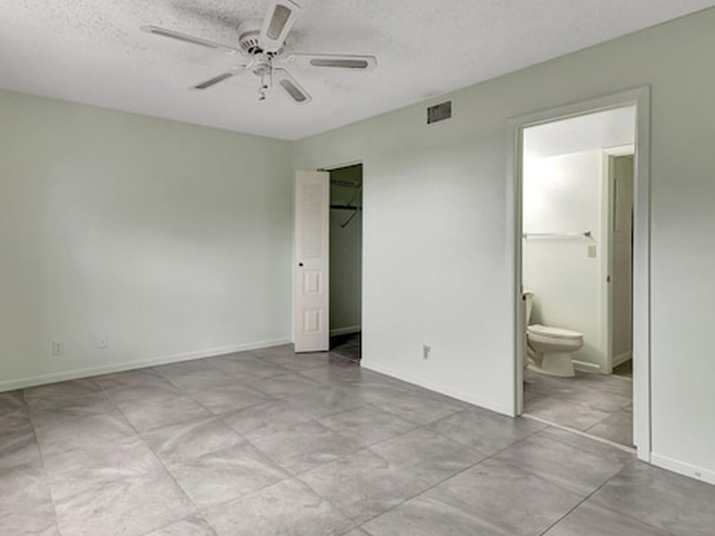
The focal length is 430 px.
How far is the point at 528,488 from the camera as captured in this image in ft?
7.87

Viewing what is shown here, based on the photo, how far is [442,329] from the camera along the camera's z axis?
12.6ft

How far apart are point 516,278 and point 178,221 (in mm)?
3408

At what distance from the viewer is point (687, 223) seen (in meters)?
2.51

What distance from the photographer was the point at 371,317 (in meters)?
4.54

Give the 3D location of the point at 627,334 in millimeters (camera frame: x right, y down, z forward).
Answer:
(2991, 725, 5030)

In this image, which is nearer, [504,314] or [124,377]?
[504,314]

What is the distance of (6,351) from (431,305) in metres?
3.71

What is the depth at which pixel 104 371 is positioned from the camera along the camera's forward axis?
4.16m

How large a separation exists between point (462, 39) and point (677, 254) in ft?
5.86

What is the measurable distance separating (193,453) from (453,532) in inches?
62.1

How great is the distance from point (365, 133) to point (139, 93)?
2167 mm

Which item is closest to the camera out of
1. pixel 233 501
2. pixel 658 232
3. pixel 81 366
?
pixel 233 501

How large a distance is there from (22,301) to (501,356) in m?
4.06

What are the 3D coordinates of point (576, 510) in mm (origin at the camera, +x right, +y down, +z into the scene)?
(1055, 1167, 2217)

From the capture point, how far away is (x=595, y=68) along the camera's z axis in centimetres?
283

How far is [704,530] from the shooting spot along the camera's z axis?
2094 mm

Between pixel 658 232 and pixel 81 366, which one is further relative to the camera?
pixel 81 366

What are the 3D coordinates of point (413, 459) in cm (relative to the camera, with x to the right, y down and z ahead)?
(33, 114, 268)

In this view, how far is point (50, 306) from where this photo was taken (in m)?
3.84

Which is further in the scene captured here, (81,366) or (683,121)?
(81,366)

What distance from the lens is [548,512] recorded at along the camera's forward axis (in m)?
2.20

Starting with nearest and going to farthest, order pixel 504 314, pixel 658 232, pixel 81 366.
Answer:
1. pixel 658 232
2. pixel 504 314
3. pixel 81 366
